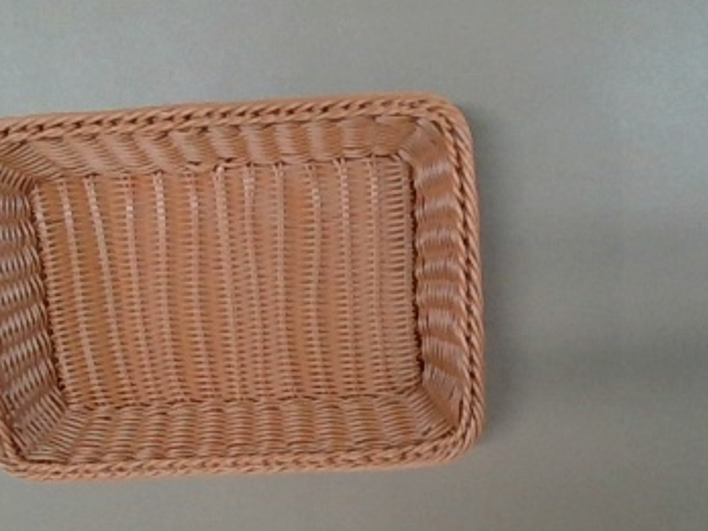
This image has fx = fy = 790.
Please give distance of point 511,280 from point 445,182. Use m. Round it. Around 0.10 metres.
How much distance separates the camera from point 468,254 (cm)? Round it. Maybe 52 centimetres.
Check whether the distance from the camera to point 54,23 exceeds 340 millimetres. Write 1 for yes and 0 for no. 1
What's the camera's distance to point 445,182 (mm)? Somewhere near 528 millimetres.
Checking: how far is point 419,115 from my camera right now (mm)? That's 510 millimetres.
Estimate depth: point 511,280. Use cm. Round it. It's roughly 58 centimetres from the lens.
